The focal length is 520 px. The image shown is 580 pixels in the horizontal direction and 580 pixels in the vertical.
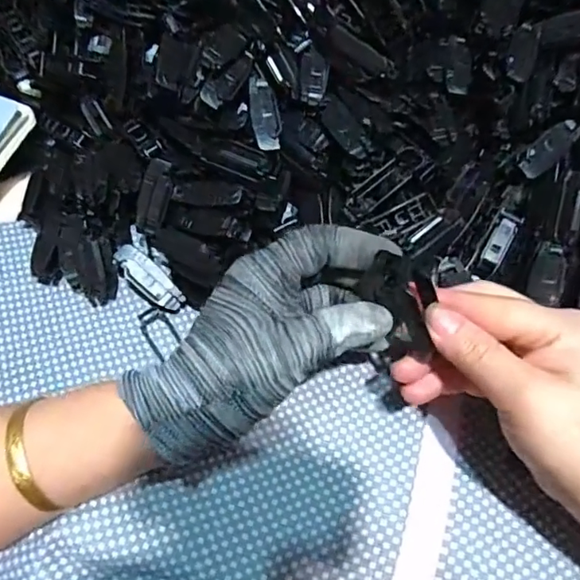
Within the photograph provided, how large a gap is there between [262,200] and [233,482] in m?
0.157

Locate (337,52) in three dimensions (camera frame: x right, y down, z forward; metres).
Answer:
(0.029, -0.145, 0.318)

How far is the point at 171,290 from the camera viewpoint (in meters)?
0.315

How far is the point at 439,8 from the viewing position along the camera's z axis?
1.063 ft

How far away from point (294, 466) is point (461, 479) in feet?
0.287

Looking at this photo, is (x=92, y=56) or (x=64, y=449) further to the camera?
(x=92, y=56)

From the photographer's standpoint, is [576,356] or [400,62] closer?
[576,356]

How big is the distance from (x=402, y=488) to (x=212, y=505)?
99 mm

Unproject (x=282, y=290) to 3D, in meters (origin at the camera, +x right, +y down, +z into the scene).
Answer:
(-0.004, 0.000, 0.237)

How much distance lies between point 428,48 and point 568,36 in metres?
0.091

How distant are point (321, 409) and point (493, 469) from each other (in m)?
0.096

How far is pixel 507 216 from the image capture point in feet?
1.055

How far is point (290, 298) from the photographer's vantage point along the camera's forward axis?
0.241m

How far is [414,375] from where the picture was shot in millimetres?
252

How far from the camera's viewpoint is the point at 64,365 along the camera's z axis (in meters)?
0.309

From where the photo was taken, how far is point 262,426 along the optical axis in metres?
0.294

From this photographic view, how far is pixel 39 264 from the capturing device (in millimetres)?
333

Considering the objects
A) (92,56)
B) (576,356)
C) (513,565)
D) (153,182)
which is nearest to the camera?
(576,356)

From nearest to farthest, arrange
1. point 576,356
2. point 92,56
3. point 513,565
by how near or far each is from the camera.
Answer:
point 576,356 < point 513,565 < point 92,56

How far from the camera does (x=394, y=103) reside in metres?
0.317

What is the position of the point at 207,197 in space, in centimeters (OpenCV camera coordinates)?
(-4.9, -5.5, 31.3)

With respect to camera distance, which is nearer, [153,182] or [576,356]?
[576,356]

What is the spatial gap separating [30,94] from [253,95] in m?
0.195
